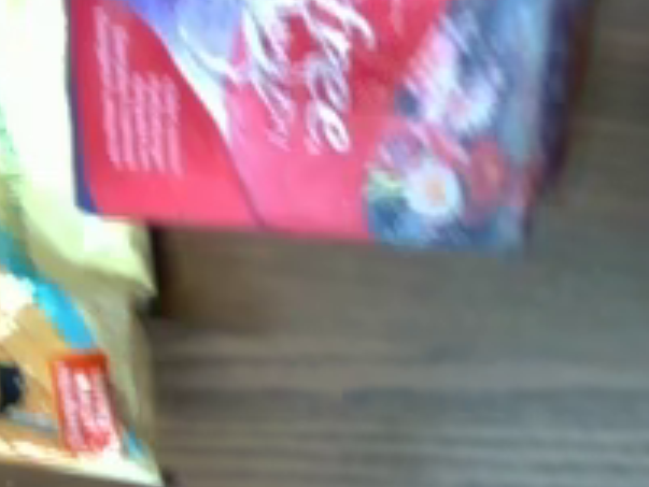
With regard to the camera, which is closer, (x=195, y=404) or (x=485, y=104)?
(x=485, y=104)

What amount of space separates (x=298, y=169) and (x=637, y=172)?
0.096 meters

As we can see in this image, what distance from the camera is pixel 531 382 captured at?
31.5 centimetres

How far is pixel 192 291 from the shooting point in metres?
0.340

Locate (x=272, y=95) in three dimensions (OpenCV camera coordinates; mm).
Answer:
(-12, -33, 245)

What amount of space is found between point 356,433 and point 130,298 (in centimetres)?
8.6

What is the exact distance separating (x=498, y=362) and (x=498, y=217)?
0.084m

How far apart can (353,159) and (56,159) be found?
0.337ft

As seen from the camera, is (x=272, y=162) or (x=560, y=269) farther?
(x=560, y=269)

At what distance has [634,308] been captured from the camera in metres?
0.298

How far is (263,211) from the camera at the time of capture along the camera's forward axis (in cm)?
26.1

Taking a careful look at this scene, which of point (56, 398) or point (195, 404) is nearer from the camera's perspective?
point (56, 398)

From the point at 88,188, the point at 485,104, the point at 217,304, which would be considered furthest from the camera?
the point at 217,304

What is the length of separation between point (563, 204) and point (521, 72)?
0.239ft

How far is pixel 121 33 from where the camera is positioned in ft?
0.834

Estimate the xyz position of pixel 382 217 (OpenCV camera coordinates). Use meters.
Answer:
(0.014, -0.006, 0.253)

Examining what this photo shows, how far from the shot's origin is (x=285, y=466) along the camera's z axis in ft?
1.151

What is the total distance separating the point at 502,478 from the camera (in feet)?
1.078

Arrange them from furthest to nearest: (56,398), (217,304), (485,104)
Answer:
1. (217,304)
2. (56,398)
3. (485,104)

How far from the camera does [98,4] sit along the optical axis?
0.254 metres

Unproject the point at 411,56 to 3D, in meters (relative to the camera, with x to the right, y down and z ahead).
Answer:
(0.019, -0.040, 0.237)

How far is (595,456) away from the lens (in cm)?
31.6

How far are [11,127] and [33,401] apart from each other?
80 mm
